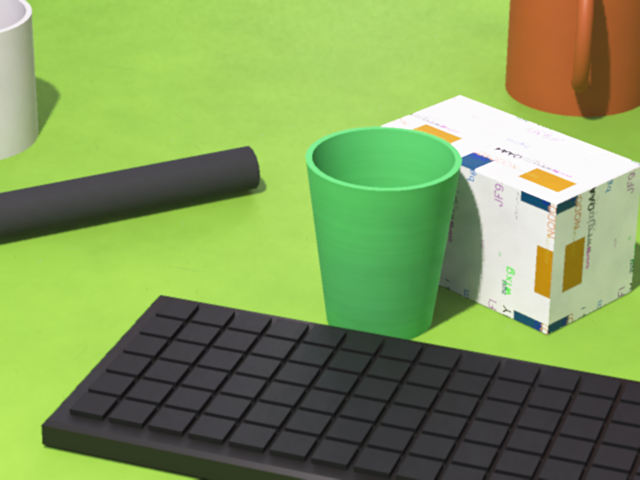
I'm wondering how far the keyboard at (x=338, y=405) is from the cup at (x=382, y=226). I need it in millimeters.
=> 95 millimetres
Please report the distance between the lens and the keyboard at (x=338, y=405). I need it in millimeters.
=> 919 millimetres
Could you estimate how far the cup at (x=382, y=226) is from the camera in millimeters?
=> 966 millimetres
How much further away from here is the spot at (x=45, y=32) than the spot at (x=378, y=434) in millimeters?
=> 482 millimetres
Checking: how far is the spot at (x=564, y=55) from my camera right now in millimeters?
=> 1245 millimetres
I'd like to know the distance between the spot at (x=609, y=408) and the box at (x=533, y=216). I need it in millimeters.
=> 118 millimetres
